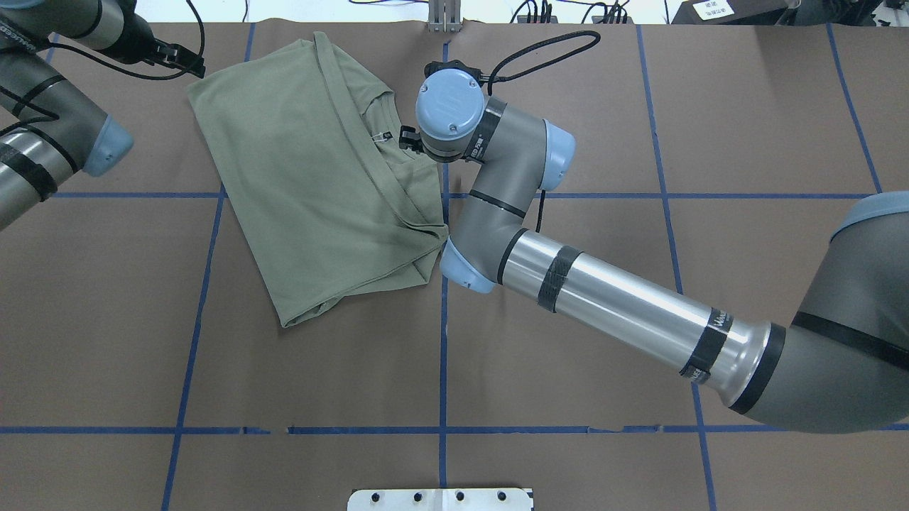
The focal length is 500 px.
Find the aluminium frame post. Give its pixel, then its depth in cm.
(444, 15), 99.1 cm
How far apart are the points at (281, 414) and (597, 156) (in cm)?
70.6
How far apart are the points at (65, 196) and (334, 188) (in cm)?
48.1
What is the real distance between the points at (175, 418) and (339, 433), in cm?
25.3
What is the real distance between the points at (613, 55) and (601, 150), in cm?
23.7
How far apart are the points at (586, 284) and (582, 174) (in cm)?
42.9
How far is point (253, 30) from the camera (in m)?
1.025
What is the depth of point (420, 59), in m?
1.011
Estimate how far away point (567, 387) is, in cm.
78.7
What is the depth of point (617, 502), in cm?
72.6
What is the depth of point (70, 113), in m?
0.608
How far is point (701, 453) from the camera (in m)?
0.750
